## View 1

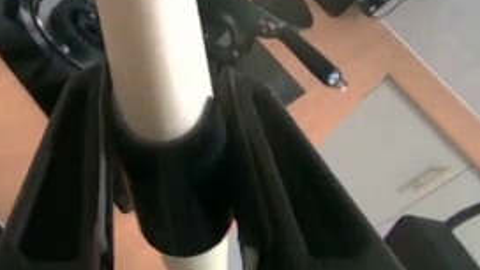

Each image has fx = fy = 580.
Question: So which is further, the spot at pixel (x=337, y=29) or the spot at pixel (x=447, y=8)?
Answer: spot at pixel (x=447, y=8)

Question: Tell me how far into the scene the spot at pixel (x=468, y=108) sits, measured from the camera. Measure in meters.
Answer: 2.17

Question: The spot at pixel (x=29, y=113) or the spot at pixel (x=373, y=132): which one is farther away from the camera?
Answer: spot at pixel (x=373, y=132)

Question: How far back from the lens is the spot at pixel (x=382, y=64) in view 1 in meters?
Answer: 1.84

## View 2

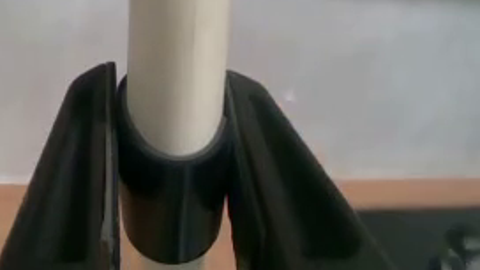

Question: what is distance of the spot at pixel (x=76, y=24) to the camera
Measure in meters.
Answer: 0.63

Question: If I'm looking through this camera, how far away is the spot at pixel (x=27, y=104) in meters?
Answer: 0.67

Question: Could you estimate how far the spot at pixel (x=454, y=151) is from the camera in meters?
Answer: 1.01

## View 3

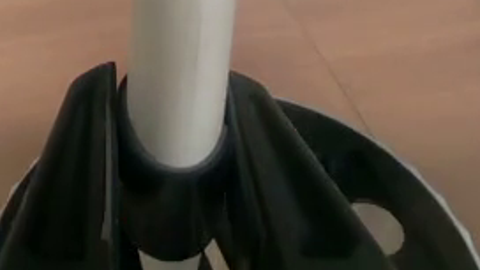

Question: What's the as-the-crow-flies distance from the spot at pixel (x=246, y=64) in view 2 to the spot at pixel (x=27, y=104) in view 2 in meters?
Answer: 0.28

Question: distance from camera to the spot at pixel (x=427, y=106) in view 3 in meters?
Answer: 0.50

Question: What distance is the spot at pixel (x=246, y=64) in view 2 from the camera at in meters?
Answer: 0.75

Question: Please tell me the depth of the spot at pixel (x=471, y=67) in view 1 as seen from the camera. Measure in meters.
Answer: 2.15

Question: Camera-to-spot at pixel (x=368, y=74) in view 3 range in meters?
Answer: 0.51

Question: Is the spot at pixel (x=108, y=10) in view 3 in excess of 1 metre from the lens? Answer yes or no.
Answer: No.

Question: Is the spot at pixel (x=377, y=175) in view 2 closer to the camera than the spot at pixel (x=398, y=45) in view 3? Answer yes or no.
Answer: No.

